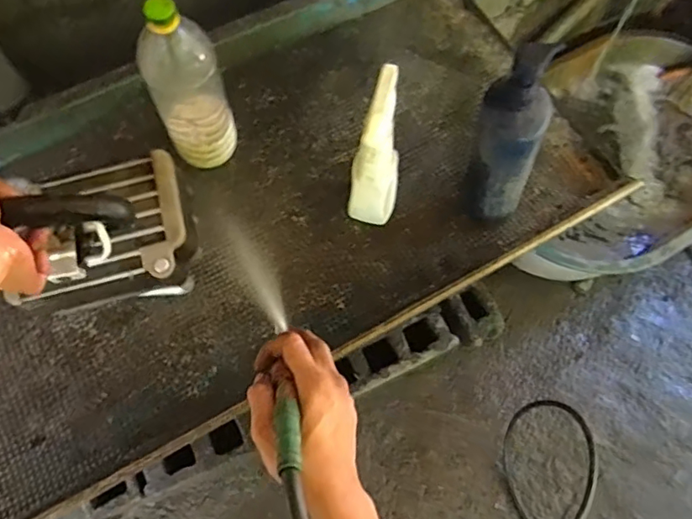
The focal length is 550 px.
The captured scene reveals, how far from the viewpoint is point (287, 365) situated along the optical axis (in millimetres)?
475

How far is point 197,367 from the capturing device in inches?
27.53

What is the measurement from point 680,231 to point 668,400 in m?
0.430

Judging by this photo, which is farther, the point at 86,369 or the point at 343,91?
the point at 343,91

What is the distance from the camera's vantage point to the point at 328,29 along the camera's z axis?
87.9 centimetres

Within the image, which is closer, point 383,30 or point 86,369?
point 86,369

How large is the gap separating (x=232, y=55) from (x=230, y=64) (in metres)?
0.014

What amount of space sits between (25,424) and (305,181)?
0.476 meters

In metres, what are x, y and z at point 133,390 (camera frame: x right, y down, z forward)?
(-0.266, 0.164, 0.688)

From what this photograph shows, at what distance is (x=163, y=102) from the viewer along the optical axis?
0.652 m

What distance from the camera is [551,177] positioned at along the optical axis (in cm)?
79.3

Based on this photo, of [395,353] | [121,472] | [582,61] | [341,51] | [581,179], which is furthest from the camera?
[582,61]

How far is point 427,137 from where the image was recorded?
2.695 ft

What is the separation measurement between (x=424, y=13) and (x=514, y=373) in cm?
94.1

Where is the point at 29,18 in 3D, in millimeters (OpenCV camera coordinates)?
(-426, -324, 742)

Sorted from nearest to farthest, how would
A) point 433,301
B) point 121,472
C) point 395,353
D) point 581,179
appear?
point 121,472 < point 433,301 < point 581,179 < point 395,353

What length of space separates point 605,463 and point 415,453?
1.514 ft

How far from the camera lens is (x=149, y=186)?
640mm

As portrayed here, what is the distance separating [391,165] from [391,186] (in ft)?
0.131

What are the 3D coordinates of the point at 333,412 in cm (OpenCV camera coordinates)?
(-1.0, 12.7, 45.7)

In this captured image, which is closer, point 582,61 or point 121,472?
point 121,472

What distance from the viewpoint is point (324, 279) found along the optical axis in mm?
748

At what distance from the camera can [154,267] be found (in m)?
0.606
